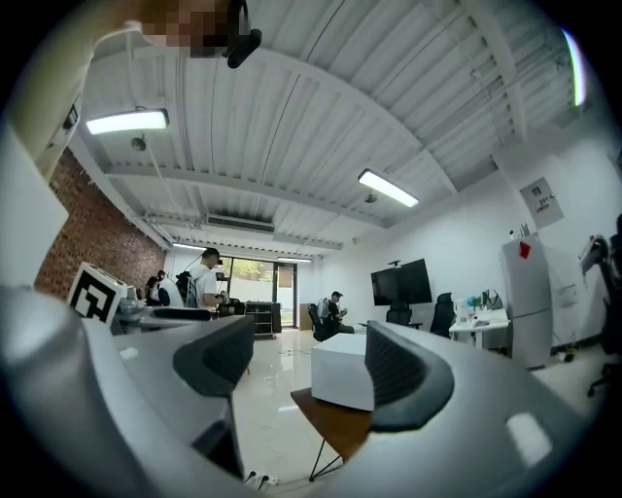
Range to point (x=234, y=339)? Tell me briefly.
Answer: Looks like 6 centimetres.
what is distance between point (x=397, y=344) and point (x=245, y=342)
Tell me briefly.
Answer: 8 centimetres
camera to point (x=382, y=345) distance pls
Tell me briefly.
Answer: It's roughly 6 centimetres from the lens.
